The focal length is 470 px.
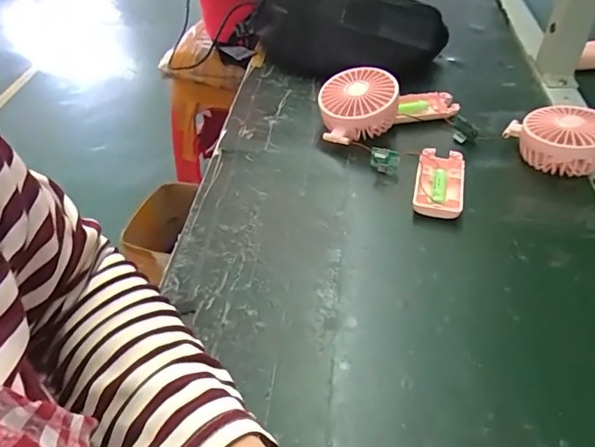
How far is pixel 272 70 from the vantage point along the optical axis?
25.24 inches

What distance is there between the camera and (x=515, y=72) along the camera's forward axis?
2.128 feet

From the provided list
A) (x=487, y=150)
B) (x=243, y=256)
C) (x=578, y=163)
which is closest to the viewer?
(x=243, y=256)

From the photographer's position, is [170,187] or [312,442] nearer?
[312,442]

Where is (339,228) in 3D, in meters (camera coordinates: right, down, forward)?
(0.039, 0.005, 0.437)

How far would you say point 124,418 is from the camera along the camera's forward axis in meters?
0.251

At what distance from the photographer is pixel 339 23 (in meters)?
0.614

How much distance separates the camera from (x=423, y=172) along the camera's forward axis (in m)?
0.477

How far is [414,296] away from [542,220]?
0.159 metres

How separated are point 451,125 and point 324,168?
0.547 feet

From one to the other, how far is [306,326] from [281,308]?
2.8cm

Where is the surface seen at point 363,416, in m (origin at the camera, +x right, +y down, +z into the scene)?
(0.044, 0.129, 0.312)

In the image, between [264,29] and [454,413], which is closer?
[454,413]

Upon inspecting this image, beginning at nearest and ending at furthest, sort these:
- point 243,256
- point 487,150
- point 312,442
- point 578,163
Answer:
point 312,442 → point 243,256 → point 578,163 → point 487,150

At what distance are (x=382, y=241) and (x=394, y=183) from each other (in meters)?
0.086

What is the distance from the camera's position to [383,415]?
0.312 meters

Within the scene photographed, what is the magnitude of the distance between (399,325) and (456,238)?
113 millimetres

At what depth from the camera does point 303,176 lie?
1.614 feet

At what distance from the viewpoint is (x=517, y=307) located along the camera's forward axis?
14.37 inches

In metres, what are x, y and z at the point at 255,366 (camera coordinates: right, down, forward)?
(-0.030, 0.103, 0.340)

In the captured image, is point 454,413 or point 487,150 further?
point 487,150

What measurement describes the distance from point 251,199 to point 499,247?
23.8cm

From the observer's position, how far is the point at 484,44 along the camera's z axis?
0.718 meters
